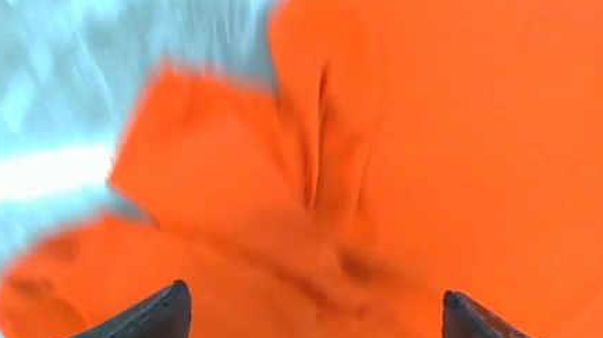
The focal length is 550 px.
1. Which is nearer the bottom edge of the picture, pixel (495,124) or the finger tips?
the finger tips
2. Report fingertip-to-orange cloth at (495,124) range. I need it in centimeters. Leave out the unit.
25.1
